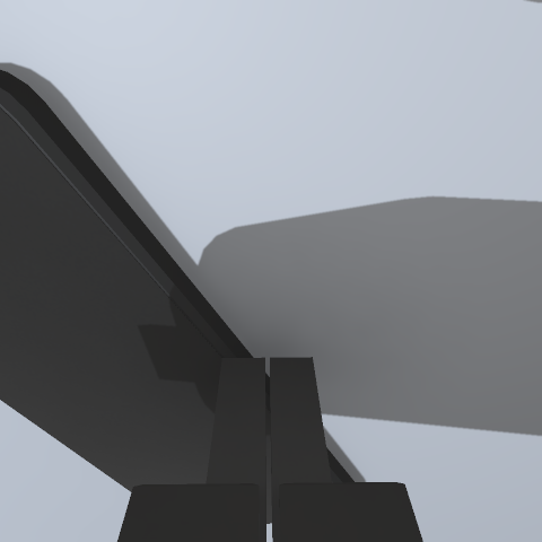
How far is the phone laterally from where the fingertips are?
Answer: 4.4 centimeters to the left.
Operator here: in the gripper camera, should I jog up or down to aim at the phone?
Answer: Up.
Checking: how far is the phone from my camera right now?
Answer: 8.6 centimeters.
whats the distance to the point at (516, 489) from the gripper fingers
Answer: 9.3 centimeters.
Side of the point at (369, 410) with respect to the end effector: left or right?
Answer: Right.
